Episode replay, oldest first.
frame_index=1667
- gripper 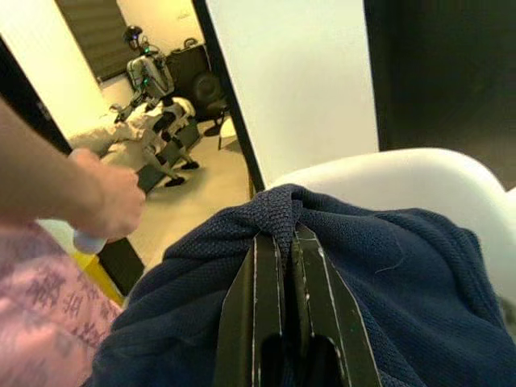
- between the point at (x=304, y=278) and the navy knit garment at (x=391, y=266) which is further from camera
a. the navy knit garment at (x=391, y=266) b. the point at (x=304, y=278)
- a
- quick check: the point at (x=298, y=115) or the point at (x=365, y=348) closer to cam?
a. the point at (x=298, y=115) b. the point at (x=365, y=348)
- b
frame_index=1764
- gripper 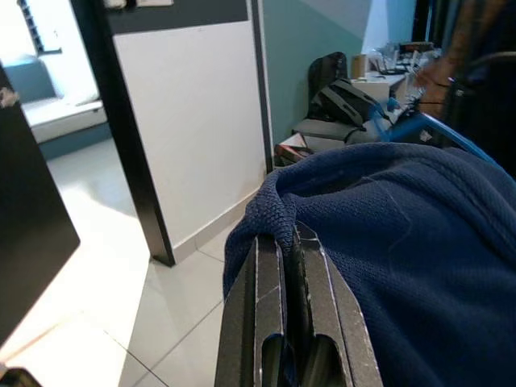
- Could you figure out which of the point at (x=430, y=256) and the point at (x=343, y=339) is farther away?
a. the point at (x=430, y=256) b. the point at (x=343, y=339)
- a
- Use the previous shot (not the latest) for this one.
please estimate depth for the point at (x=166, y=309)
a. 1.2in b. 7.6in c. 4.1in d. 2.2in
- c
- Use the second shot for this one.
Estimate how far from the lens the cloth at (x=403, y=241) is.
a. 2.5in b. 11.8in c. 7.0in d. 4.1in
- d
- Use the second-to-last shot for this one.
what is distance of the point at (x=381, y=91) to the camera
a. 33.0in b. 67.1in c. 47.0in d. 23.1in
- a
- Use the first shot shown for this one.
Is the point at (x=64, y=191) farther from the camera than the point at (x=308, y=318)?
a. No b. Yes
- b
